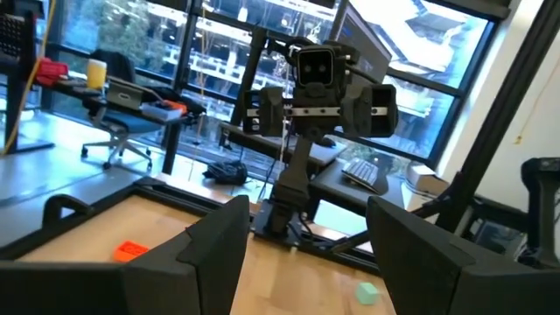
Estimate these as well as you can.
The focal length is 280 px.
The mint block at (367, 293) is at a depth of 580mm.
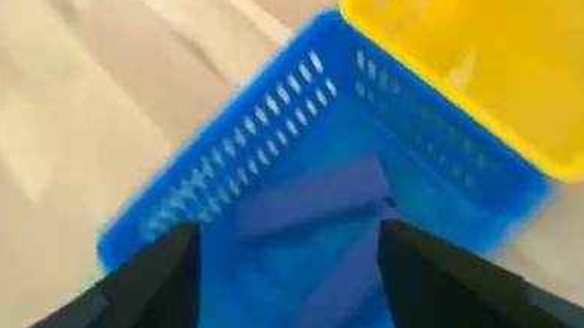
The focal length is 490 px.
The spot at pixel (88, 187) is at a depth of 289mm.
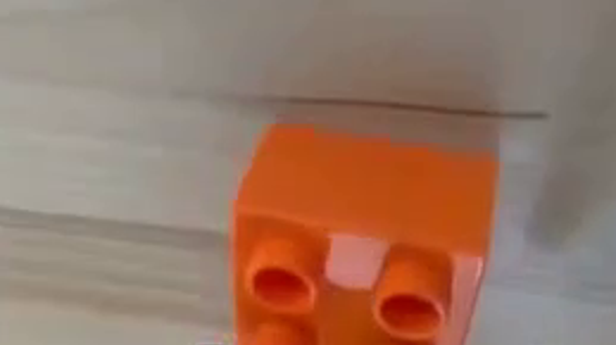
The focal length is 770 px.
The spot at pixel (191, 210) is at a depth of 124mm.
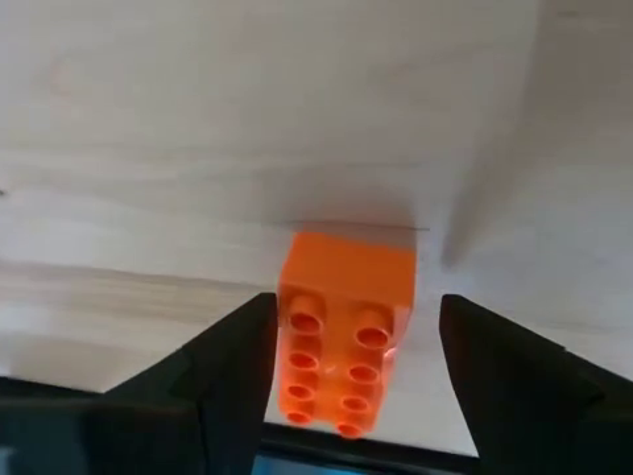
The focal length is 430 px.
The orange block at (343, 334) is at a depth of 103mm.
